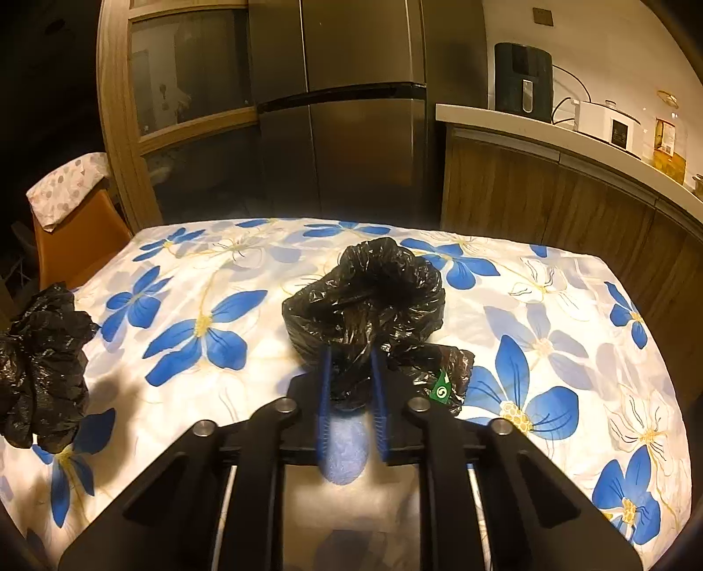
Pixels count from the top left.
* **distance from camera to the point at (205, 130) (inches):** 31.8
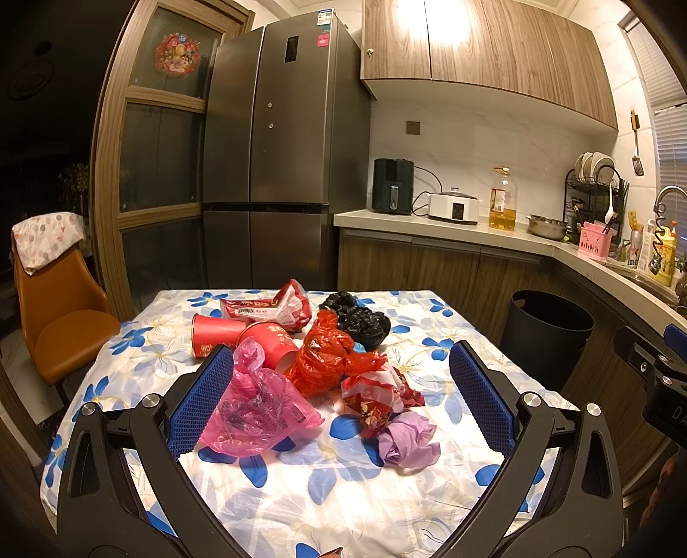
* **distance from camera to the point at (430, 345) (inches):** 17.3
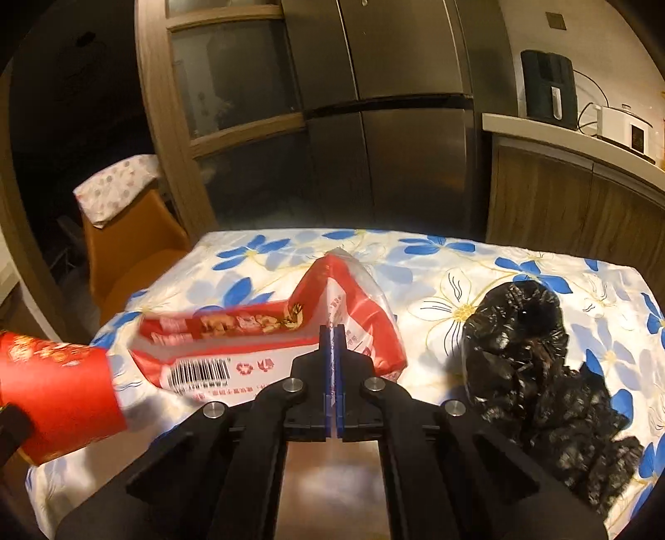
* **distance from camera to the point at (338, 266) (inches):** 5.6
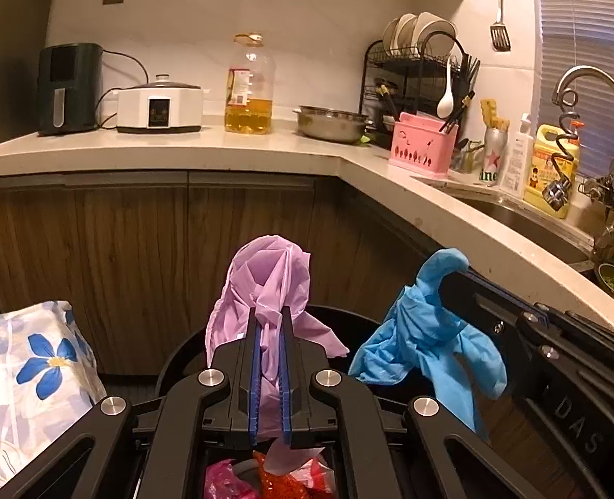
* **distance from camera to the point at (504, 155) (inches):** 31.2
